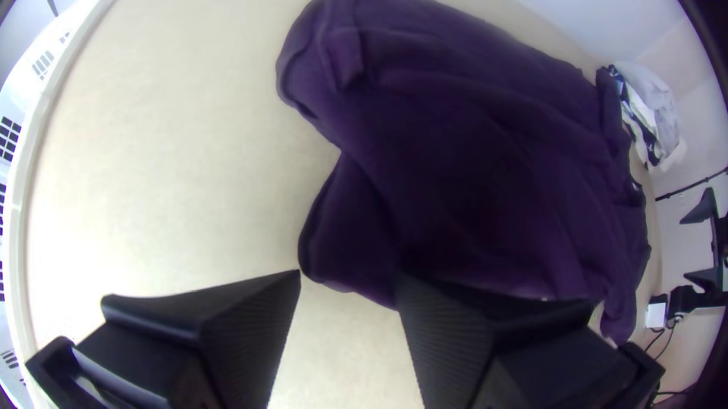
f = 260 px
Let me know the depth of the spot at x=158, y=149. 12 cm
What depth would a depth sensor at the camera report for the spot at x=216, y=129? 13 cm
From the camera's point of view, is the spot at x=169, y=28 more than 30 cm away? No
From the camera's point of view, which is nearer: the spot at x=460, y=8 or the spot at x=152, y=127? The spot at x=152, y=127
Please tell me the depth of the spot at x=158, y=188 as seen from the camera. 12 cm
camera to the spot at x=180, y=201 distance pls 12 cm
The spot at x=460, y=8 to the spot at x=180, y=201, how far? 34 cm
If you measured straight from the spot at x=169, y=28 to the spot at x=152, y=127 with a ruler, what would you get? 11 cm
